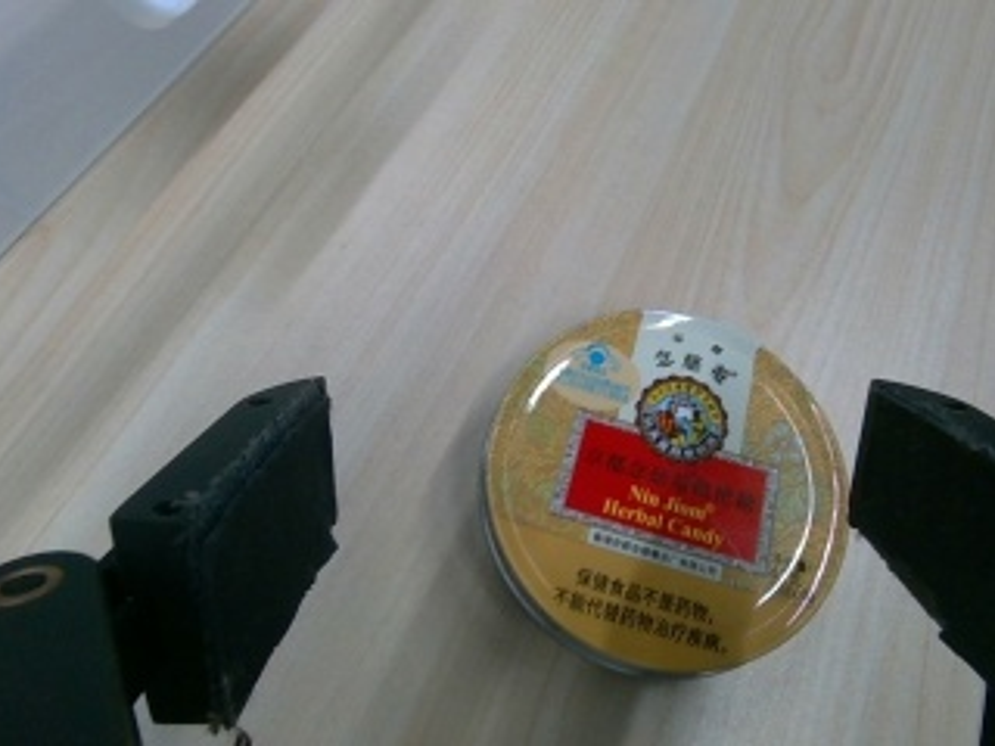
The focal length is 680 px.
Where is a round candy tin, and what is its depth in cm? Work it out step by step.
Location: (663, 474)
Endpoints: (663, 312), (663, 672)
Size in the image = 672 - 312 = 360 px
Actual size ≈ 6.8 cm
Distance = focal length * actual size / size in the image = 680 * 6.8 / 360 = 12.8 cm
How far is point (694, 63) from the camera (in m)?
0.204
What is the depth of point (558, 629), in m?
0.117
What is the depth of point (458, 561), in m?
0.140
